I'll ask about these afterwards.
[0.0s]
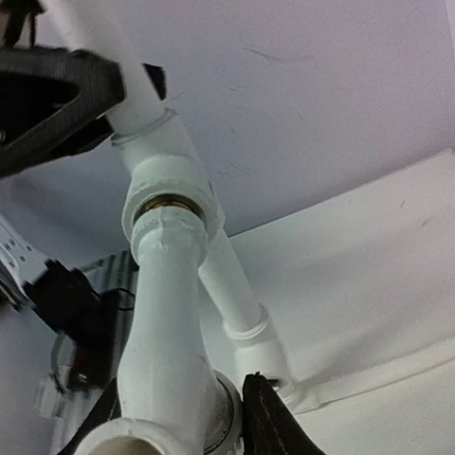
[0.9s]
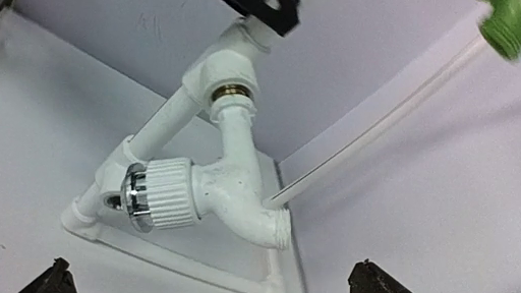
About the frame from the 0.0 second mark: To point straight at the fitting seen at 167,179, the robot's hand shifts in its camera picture up.
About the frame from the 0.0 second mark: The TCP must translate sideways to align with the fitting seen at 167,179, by 0.9 centimeters to the left.
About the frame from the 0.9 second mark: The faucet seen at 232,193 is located 7.9 centimeters from the end effector's fingertips.
